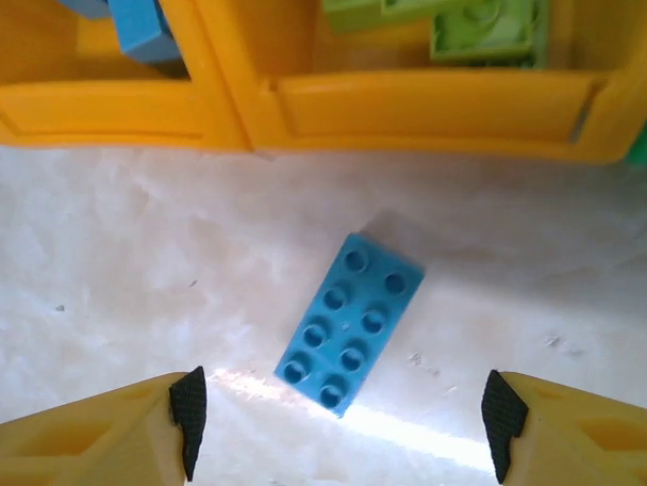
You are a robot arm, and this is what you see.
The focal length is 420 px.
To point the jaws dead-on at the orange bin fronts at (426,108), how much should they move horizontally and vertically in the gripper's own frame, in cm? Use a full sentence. Aligning the claw with the orange bin fronts at (426,108) in the tool frame takes 2.5 cm right and 5.2 cm up.
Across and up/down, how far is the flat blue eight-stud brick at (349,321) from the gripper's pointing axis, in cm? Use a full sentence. The sideways and vertical offset from the gripper's axis to the flat blue eight-stud brick at (349,321) is 0.3 cm right and 2.3 cm down.
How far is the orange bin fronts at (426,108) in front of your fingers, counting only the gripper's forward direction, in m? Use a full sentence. The forward offset of the orange bin fronts at (426,108) from the gripper's fingertips along the approach axis is 0.058 m.
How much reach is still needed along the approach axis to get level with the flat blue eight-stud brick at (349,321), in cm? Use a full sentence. Along where the gripper points, the separation between its tips and the flat blue eight-stud brick at (349,321) is 5.6 cm.
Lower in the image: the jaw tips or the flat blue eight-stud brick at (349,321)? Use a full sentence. In the image, the jaw tips appear lower than the flat blue eight-stud brick at (349,321).
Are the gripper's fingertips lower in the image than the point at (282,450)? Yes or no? No.
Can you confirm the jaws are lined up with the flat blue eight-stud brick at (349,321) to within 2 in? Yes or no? yes
